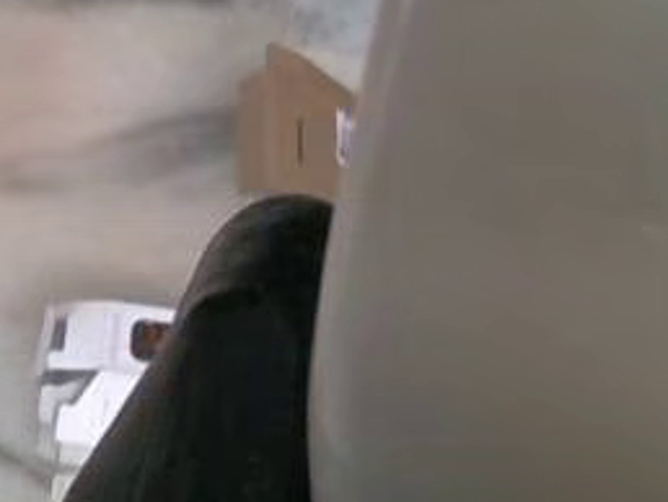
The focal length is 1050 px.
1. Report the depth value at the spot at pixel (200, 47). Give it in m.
Maybe 0.902 m.
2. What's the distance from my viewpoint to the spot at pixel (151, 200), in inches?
I'd say 33.4 in.
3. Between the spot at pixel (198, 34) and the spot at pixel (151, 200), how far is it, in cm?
16.2 cm
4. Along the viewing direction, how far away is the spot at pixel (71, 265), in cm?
The camera is 82.4 cm from the spot at pixel (71, 265).
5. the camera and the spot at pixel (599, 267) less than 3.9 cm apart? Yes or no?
No
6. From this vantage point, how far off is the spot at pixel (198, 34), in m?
Roughly 0.908 m.
